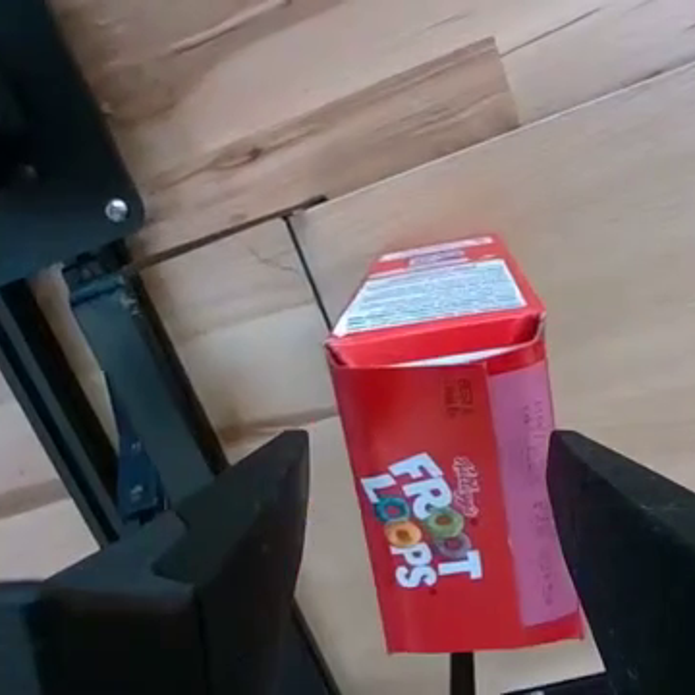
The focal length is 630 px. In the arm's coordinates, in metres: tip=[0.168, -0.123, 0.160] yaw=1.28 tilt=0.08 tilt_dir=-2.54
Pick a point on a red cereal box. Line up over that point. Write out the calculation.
Red cereal box: at (448, 464)
Going straight down, the gripper lands at: (437, 454)
Error right in the picture ~ 0.002 m
Error up in the picture ~ -0.002 m
Picture right, in the arm's axes = (cos(yaw), sin(yaw)) = (cos(1.28), sin(1.28)) = (0.287, 0.958)
Picture up, in the arm's axes = (-sin(yaw), cos(yaw)) = (-0.958, 0.287)
Move = error right * picture right + error up * picture up = 0.002 * (0.287, 0.958) + (-0.002) * (-0.958, 0.287) = (0.002, 0.001) m
New position = tip + move = (0.168, -0.123) + (0.002, 0.001) = (0.170, -0.122) m
Distance to move = sqrt(0.002**2 + 0.001**2) = 0.002 m
Already lined up (within 0.02 m)? 0.002 < 0.02, so yes
